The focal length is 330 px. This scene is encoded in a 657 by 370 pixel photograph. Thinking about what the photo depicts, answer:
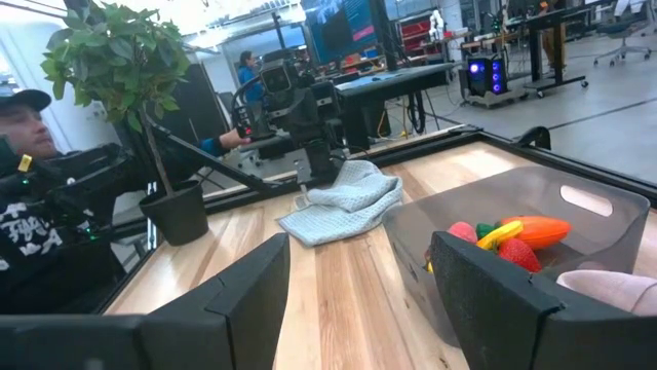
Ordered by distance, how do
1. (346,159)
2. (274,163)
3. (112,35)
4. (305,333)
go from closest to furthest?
(305,333), (112,35), (346,159), (274,163)

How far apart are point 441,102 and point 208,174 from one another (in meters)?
4.679

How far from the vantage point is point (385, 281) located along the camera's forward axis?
389mm

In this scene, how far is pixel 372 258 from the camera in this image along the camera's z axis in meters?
0.438

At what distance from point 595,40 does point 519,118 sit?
9.093ft

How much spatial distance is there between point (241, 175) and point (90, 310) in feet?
1.192

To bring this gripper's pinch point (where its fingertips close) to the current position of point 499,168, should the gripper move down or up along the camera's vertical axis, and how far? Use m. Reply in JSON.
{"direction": "up", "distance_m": 0.054}

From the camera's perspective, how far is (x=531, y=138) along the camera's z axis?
2.036 ft

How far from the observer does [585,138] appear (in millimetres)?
2607

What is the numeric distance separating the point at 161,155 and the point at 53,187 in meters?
0.283

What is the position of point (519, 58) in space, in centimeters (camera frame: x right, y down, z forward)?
(265.0, -180.0, 461.5)

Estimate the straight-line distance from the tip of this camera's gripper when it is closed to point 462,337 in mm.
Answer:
39

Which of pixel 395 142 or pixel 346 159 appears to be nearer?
pixel 346 159

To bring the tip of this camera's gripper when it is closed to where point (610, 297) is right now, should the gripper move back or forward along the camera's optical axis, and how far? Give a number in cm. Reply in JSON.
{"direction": "forward", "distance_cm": 12.4}

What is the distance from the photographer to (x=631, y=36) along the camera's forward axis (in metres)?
4.193

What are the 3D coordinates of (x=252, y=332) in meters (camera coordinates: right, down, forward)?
(-0.016, 0.030, 0.070)

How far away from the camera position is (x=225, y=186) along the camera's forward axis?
82.8 cm

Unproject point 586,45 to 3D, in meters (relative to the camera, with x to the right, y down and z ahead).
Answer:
(3.741, -2.061, 4.816)

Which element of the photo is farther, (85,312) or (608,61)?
(608,61)

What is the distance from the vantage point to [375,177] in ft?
2.089

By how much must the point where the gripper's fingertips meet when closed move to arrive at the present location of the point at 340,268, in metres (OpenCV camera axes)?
(0.003, 0.087, 0.325)

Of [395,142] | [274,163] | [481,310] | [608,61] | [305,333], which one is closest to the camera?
[481,310]

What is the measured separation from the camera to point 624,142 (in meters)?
2.381

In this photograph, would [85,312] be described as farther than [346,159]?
No

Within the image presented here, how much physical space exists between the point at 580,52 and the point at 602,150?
3356 millimetres

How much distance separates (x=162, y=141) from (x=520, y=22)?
4643 mm

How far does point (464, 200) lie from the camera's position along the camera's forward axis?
1.247 feet
